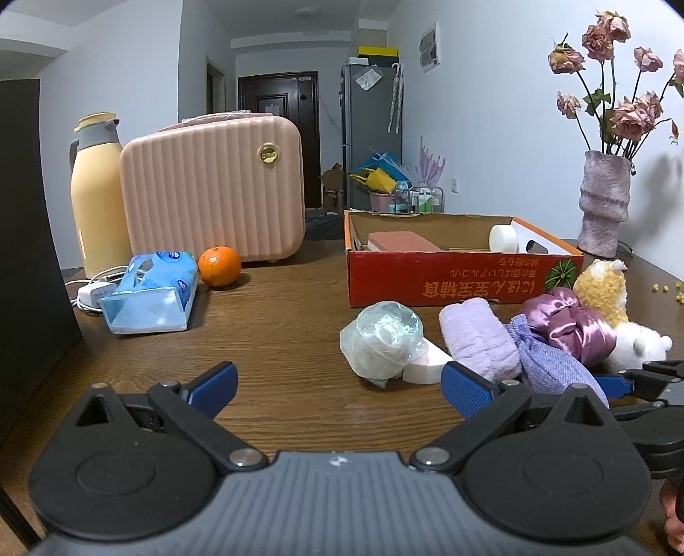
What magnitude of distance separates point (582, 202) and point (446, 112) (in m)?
1.566

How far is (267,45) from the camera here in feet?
11.698

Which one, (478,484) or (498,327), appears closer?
(478,484)

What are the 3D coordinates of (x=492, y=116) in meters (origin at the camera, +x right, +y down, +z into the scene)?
(0.762, -0.845, 1.310)

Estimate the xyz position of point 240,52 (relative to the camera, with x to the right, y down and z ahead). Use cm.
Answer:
(-147.0, -342.4, 360.5)

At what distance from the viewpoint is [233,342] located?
31.6cm

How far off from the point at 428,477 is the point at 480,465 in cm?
1.1

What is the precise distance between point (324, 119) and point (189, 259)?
15.070 feet

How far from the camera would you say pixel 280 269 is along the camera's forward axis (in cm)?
50.3

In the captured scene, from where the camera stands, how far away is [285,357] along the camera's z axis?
295mm

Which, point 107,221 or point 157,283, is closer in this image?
point 157,283

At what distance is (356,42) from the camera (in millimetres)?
3120

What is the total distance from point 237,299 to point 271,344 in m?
0.121

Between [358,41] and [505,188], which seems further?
[358,41]

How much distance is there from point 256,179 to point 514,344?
40.2 cm

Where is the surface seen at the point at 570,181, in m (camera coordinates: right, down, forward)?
(0.816, -0.367, 0.870)

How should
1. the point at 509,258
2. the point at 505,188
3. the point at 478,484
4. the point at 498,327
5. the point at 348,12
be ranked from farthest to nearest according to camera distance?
the point at 348,12 > the point at 505,188 > the point at 509,258 > the point at 498,327 > the point at 478,484

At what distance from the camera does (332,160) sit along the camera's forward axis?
15.016 ft

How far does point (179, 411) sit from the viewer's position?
0.249ft

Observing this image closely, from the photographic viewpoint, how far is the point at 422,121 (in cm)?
226.8

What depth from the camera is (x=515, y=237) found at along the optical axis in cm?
50.2

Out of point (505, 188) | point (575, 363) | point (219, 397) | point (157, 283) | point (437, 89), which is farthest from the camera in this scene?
point (437, 89)

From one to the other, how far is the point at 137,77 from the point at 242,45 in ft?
7.341
